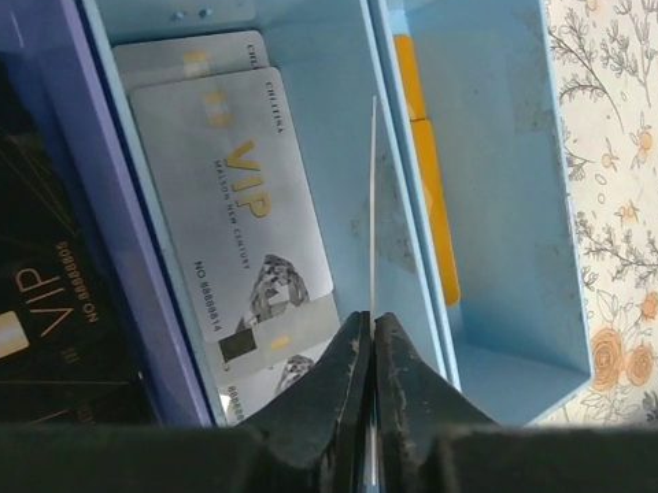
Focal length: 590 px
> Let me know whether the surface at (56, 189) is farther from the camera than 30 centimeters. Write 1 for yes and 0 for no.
0
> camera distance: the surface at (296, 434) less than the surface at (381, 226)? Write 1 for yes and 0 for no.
1
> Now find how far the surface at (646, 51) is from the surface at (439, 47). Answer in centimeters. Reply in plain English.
Around 18.7 centimeters.
